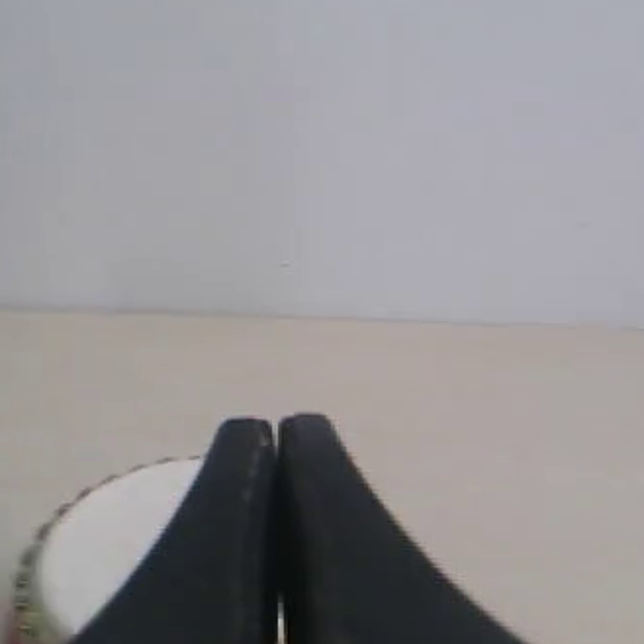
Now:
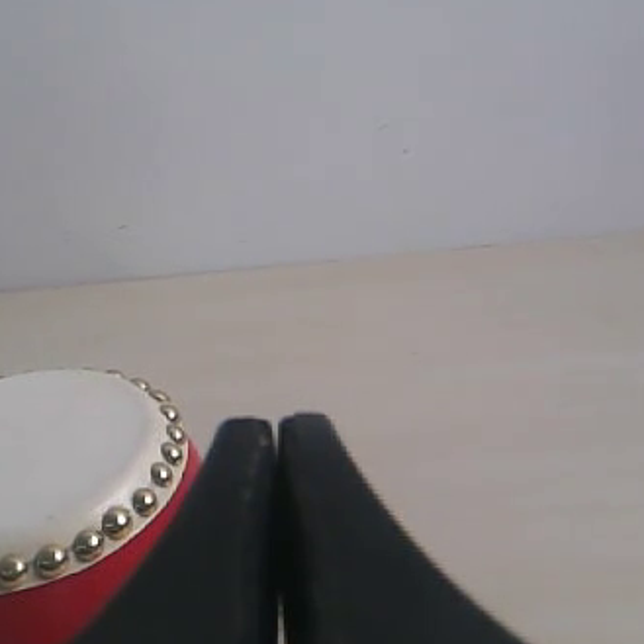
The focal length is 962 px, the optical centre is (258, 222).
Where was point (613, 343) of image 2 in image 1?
out of view
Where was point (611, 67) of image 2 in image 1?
out of view
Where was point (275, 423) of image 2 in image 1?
on the gripper
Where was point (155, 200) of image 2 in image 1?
[316, 245]
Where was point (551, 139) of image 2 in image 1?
out of view
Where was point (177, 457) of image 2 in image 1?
hidden
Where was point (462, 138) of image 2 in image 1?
[643, 224]
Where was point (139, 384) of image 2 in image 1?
hidden
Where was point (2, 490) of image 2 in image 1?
hidden
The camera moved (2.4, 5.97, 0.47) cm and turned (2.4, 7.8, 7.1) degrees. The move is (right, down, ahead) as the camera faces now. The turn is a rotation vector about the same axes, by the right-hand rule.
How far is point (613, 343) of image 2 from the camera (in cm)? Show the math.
In image 1: out of view, so can't triangulate
Depth ≈ 54.6 cm
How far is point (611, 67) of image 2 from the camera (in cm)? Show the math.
In image 1: out of view, so can't triangulate
Depth ≈ 62.8 cm
